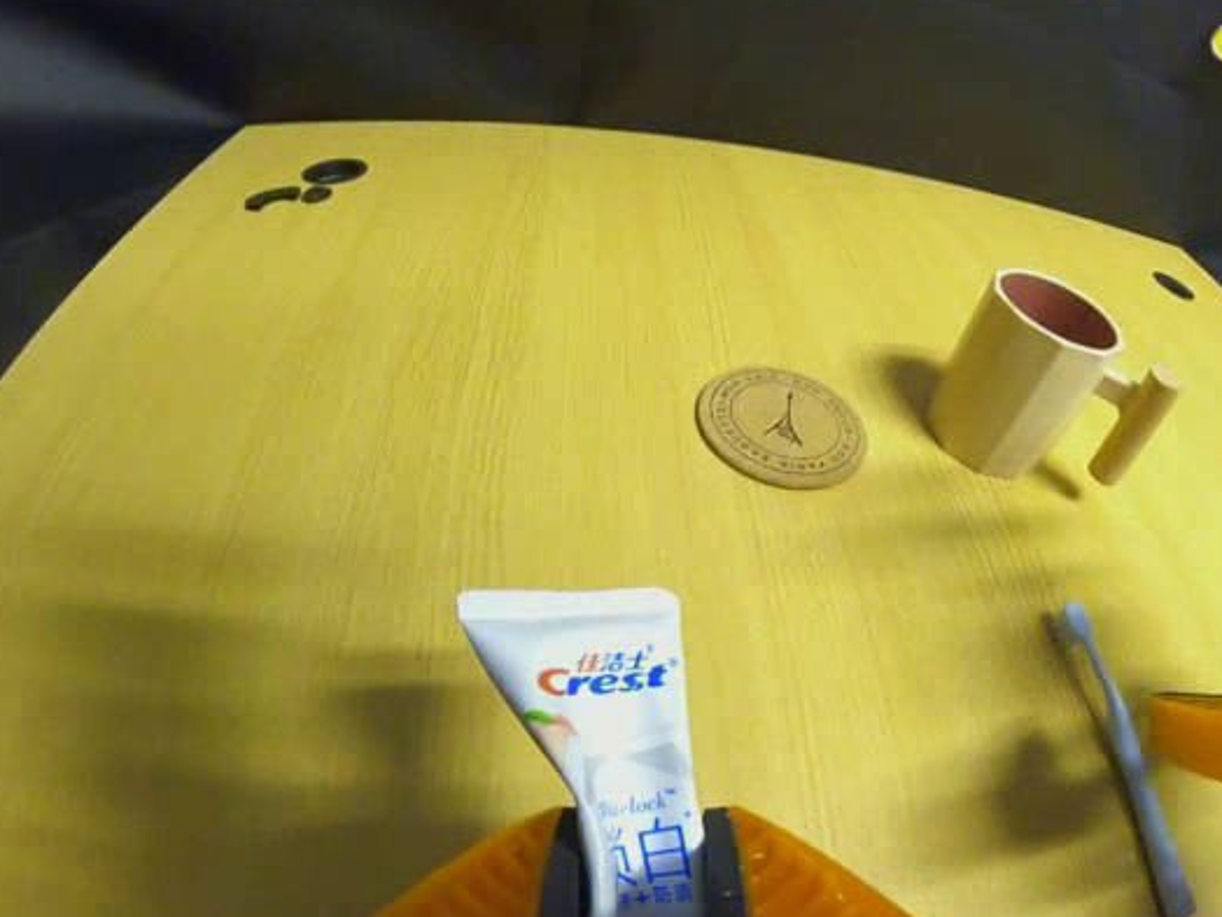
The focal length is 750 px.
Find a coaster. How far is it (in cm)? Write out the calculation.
Location: (775, 418)
Endpoints: (704, 390), (857, 466)
Size in the image = sqrt((857 - 704)^2 + (466 - 390)^2) = 171 px
Physical size ≈ 9.3 cm
Depth = focal length * physical size / size in the image = 750 * 9.3 / 171 = 40.8 cm
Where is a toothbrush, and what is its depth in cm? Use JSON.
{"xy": [1076, 617], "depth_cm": 31.9}
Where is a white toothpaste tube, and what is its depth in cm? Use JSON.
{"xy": [577, 645], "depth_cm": 12.9}
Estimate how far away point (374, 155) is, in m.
0.553
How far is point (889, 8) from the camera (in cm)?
49.9
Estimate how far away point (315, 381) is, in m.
0.362
